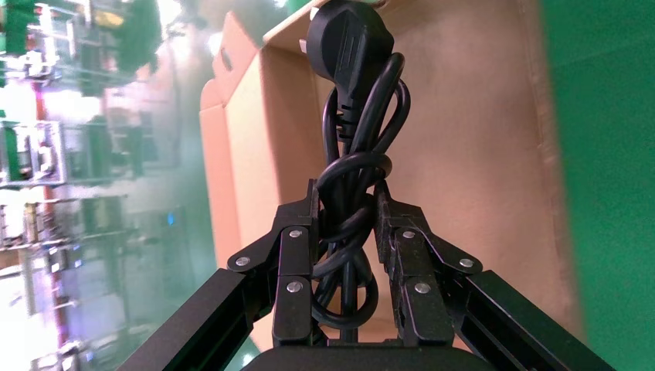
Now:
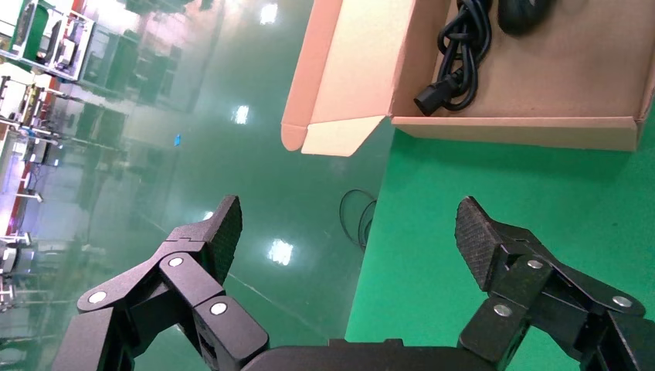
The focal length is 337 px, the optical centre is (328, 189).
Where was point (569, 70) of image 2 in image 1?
[483, 251]
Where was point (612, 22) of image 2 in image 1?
[509, 193]
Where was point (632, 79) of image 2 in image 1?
[556, 270]
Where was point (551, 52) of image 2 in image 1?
[457, 226]
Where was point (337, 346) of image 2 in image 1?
on the gripper
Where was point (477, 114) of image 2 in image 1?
hidden
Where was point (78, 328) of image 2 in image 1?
on the gripper
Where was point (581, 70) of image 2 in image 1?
[496, 252]
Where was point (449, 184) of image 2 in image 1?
out of view
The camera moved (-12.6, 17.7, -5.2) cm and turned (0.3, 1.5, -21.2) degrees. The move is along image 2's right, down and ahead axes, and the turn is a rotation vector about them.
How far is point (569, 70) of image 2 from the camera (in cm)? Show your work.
Same point in image 1: (483, 251)
Lens distortion: small
Without the rotation = (483, 251) rotated by (-0.3, -1.5, 21.2) degrees = (440, 302)
Disparity in y = 302 − 70 = 232 px
Pixels from centre = 302 − 189 = 113 px
Depth = (focal length × move down − pixels from centre × move ahead) / disparity = (337 × 17.7 − 113 × (-5.2)) / 232 = (5964.9 − (-587.6)) / 232 = 6552.5 / 232 = 28.2 cm
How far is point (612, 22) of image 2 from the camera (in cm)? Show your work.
Same point in image 1: (509, 193)
Lens distortion: small
Without the rotation = (509, 193) rotated by (-0.3, -1.5, 21.2) degrees = (484, 257)
Disparity in y = 257 − 22 = 235 px
Pixels from centre = 257 − 189 = 68 px
Depth = (focal length × move down − pixels from centre × move ahead) / disparity = (337 × 17.7 − 68 × (-5.2)) / 235 = (5964.9 − (-353.6)) / 235 = 6318.5 / 235 = 26.9 cm
